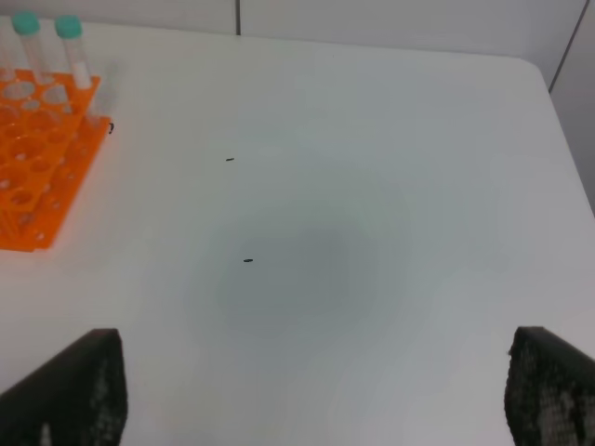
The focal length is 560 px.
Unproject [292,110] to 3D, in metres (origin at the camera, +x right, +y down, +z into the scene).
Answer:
(-0.008, -0.122, 0.610)

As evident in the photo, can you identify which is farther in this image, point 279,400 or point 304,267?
point 304,267

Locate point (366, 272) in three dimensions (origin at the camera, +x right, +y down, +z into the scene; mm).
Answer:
(56, 41, 473)

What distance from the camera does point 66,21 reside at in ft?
1.552

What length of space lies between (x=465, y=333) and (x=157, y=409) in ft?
0.769

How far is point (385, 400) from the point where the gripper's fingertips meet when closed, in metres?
0.302

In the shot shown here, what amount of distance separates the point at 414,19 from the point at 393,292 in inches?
14.37

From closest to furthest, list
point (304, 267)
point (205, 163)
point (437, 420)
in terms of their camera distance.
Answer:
point (437, 420) → point (304, 267) → point (205, 163)

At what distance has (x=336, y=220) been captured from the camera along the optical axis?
509 millimetres

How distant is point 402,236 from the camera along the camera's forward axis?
1.644 feet

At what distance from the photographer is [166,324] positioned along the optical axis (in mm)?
431

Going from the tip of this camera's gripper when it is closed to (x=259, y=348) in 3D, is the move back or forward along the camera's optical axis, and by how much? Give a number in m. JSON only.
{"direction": "forward", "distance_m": 0.302}

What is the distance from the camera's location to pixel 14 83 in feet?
1.562

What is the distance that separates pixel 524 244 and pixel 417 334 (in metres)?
0.143

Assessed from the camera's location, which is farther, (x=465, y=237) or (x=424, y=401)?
(x=465, y=237)

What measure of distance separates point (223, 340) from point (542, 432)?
34.2 cm

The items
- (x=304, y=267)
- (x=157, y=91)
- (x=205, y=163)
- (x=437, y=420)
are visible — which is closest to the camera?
(x=437, y=420)

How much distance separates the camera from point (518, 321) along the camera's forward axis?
1.477 feet

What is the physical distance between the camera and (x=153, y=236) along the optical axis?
0.485 meters

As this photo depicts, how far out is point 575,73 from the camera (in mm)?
682

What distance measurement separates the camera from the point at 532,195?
21.43 inches

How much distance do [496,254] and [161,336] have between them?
0.289 m

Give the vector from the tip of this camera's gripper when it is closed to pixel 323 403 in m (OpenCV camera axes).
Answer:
(0.015, 0.096, 0.277)

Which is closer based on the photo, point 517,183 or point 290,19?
point 517,183

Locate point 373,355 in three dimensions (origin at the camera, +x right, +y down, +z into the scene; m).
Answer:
(0.055, 0.098, 0.424)

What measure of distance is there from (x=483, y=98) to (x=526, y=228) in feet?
0.635

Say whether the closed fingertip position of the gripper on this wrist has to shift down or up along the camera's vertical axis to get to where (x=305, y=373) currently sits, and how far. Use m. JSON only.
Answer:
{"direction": "down", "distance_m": 0.078}
